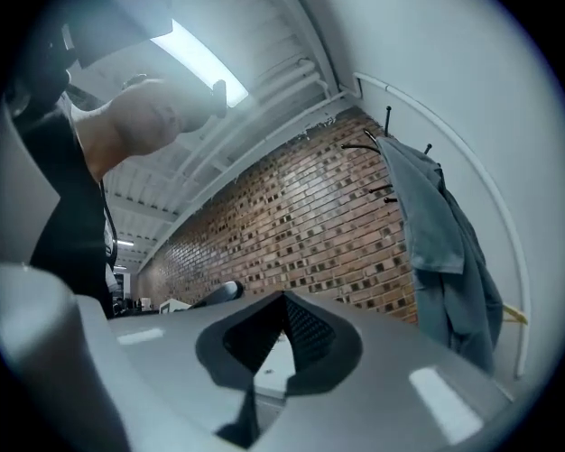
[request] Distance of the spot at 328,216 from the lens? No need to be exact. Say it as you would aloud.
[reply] eighty-nine centimetres
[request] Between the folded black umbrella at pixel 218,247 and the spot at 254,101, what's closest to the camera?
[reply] not in frame
